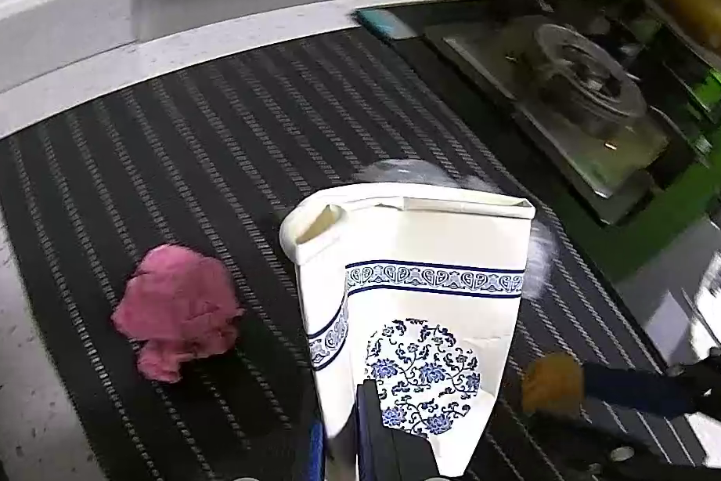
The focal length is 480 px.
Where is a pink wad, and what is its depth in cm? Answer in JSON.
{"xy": [178, 320], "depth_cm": 18.4}
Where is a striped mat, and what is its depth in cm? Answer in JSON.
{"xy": [178, 155], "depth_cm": 26.1}
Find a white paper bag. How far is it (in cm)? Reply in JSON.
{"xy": [412, 312], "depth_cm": 13.3}
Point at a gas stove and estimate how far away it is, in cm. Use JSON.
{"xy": [577, 85], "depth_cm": 33.2}
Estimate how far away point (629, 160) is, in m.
0.36
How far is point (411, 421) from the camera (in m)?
0.14
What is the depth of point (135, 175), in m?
0.25
